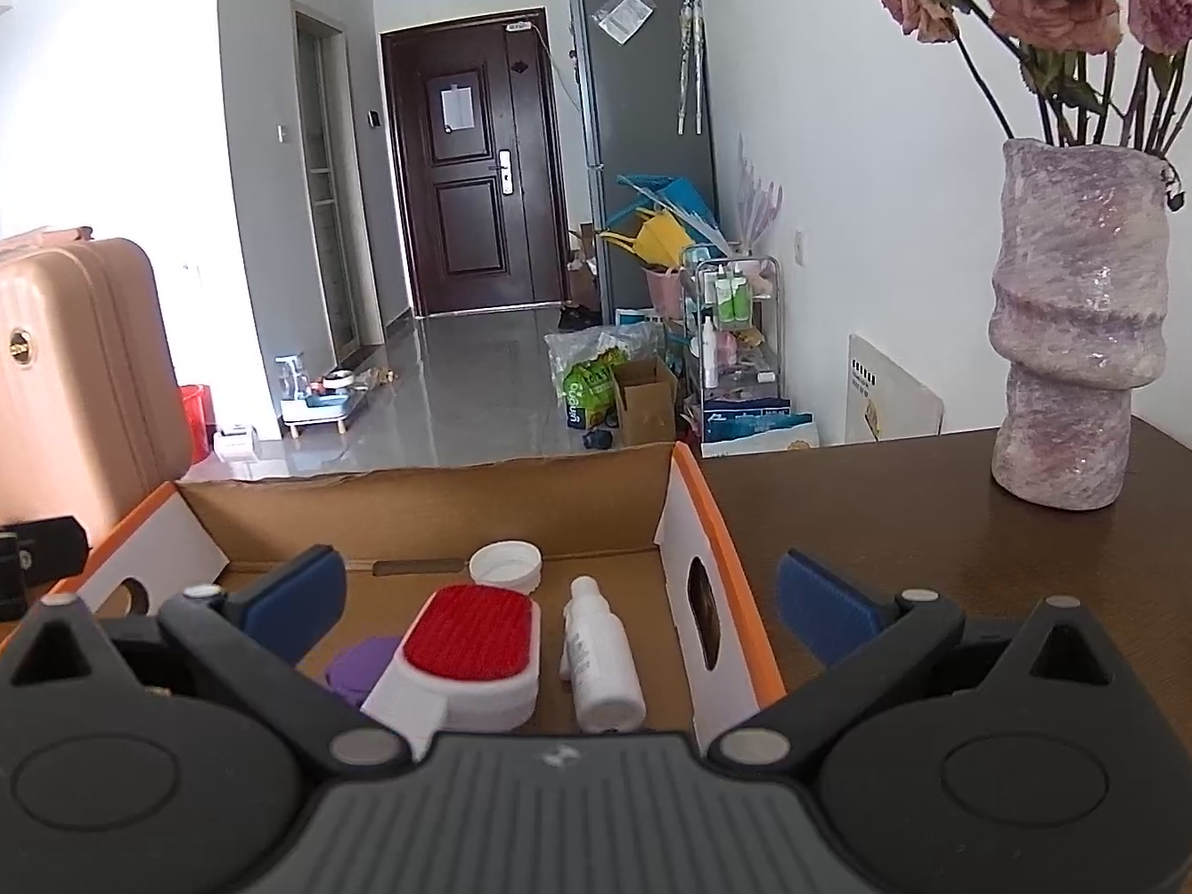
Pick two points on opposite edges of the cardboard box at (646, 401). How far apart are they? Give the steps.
True size: about 19.7 cm
Endpoints: (617, 405), (676, 398)
Apparent size = sqrt((676 - 617)^2 + (405 - 398)^2) = 59 px
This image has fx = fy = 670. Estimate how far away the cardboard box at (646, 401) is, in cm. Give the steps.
Depth = focal length * true size / apparent size = 670 * 19.7 / 59 = 223.7 cm
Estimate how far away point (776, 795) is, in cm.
4.8
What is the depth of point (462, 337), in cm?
411.5
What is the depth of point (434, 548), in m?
0.39
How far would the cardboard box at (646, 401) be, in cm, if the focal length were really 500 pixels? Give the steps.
Depth = focal length * true size / apparent size = 500 * 19.7 / 59 = 166.9 cm
